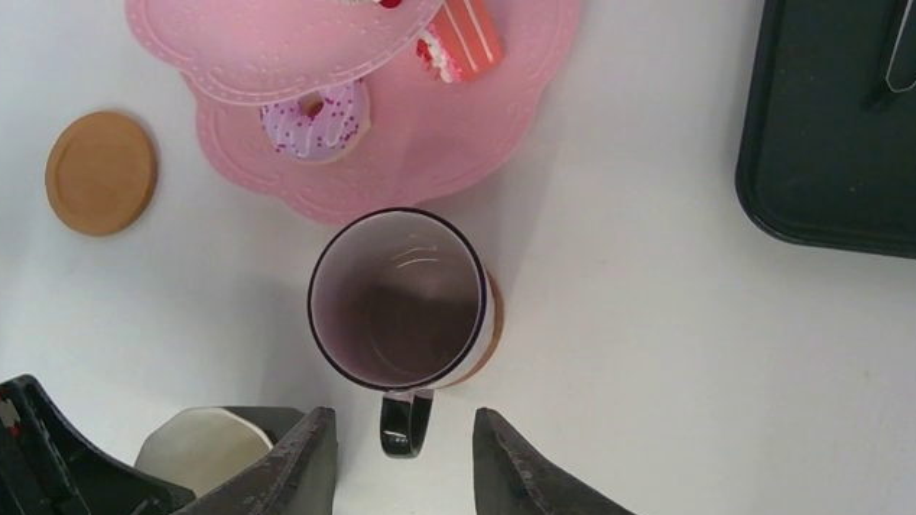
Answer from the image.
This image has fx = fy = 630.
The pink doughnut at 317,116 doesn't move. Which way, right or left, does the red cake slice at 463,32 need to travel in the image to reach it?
Left.
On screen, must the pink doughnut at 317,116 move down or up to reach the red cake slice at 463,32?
Up.
